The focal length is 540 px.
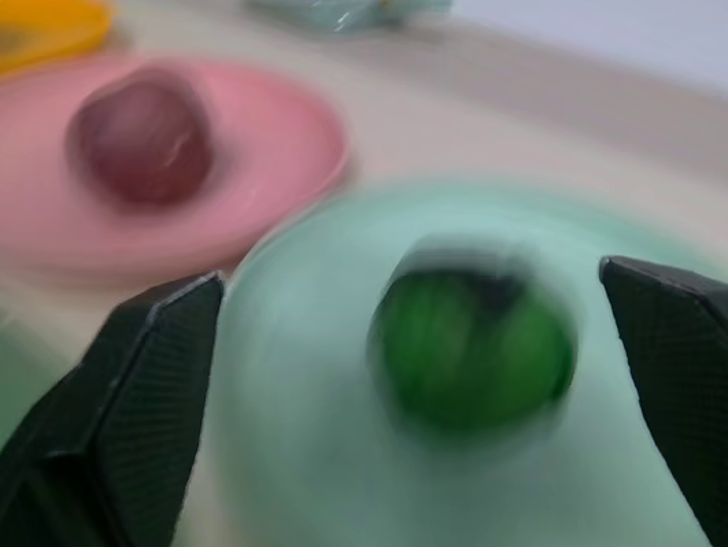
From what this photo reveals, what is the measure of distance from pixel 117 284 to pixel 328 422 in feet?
0.334

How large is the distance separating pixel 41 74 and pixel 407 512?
12.26 inches

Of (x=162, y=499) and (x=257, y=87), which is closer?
(x=162, y=499)

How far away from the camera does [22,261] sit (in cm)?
20.8

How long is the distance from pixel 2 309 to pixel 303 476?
0.414 ft

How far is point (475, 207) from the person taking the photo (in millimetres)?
247

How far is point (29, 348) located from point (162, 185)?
8.9cm

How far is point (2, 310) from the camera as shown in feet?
0.620

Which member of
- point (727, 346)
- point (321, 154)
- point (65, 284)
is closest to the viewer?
point (727, 346)

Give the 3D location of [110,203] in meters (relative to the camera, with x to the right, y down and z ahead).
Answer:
(-0.113, -0.031, 0.239)

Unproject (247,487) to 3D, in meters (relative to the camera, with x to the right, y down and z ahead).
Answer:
(-0.031, 0.057, 0.147)

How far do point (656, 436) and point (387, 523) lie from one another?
79 mm

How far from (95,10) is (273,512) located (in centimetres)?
41.5

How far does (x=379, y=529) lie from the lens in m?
0.140

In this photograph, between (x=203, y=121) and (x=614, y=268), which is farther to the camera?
(x=203, y=121)

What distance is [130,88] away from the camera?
226 mm

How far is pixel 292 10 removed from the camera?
477mm

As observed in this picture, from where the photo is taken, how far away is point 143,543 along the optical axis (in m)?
0.066

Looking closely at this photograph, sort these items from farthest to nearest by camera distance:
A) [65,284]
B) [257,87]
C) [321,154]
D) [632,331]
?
[257,87] → [321,154] → [65,284] → [632,331]

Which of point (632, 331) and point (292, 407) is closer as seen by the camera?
point (632, 331)

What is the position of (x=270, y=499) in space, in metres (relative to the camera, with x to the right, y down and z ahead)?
(-0.025, 0.060, 0.145)

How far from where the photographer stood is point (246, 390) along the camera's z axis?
16.8 centimetres

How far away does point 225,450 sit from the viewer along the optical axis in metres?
0.154
